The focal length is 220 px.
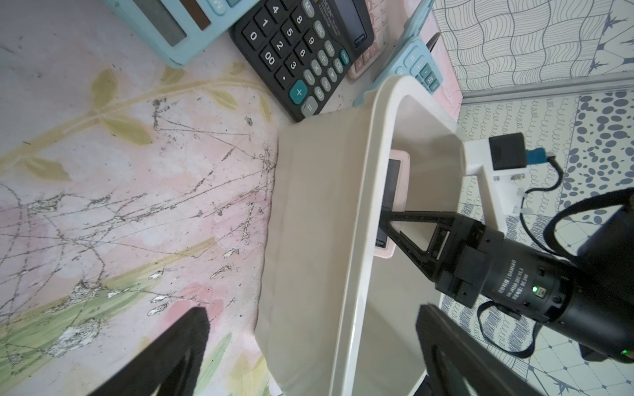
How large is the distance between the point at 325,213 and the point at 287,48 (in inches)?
6.38

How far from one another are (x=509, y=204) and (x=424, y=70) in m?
0.203

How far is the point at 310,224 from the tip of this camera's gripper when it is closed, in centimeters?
10.1

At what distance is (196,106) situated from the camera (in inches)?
7.56

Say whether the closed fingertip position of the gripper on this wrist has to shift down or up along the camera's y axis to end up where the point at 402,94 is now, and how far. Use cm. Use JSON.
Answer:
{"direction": "up", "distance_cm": 11.1}

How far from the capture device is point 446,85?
1.980 feet

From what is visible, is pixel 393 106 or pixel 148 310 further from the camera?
pixel 148 310

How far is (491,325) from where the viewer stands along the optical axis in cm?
62.0

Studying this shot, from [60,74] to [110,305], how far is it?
6.01 inches

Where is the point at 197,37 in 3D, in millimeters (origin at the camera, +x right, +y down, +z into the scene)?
(-84, -106, 162)

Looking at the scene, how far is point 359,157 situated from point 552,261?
19.0cm

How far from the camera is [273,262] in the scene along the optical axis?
0.241m

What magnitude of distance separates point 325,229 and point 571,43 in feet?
2.464

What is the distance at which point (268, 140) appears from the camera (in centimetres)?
24.4

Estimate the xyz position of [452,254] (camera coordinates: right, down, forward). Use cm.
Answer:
(12.8, 5.3, 20.3)

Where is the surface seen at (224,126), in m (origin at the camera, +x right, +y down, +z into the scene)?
(-0.084, -0.059, 0.210)

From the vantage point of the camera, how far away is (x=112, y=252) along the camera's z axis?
0.166 metres

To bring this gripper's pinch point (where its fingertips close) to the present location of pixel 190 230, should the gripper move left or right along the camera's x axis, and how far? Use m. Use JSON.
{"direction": "left", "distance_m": 0.111}

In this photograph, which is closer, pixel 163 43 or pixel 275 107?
pixel 163 43

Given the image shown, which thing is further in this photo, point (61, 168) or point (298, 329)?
point (298, 329)

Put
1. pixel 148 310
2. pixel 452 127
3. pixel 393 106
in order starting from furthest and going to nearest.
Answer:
1. pixel 452 127
2. pixel 148 310
3. pixel 393 106

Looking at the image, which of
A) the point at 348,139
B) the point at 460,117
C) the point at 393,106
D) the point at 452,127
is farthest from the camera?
the point at 460,117

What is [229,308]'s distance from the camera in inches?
9.49

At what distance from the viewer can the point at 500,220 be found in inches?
7.87

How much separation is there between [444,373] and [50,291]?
0.232m

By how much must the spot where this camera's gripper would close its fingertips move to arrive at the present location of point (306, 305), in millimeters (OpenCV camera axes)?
(-5, 39, 93)

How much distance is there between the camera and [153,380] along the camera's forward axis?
66mm
